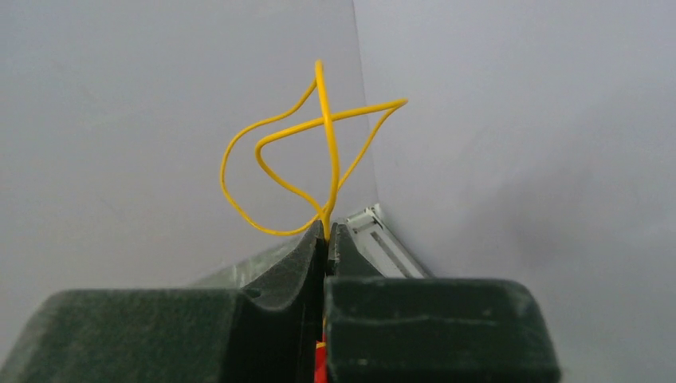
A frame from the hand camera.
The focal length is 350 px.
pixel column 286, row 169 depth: 43 cm.
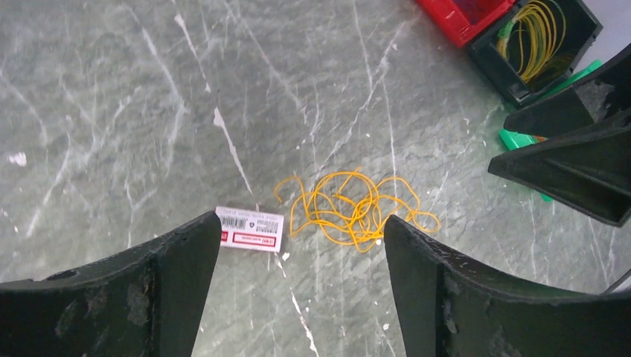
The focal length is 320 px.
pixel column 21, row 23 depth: 30 cm.
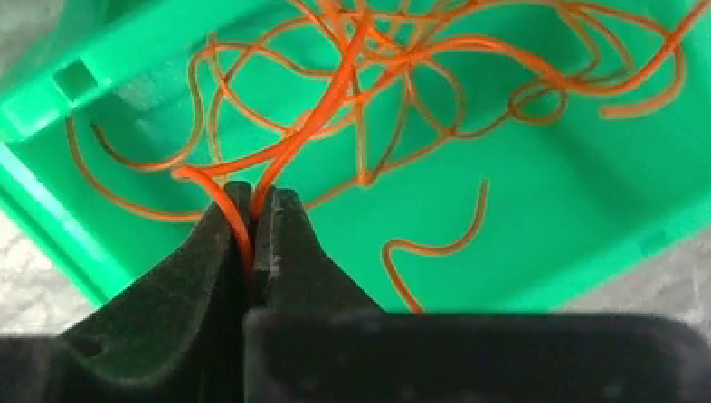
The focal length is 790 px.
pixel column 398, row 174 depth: 26 cm.
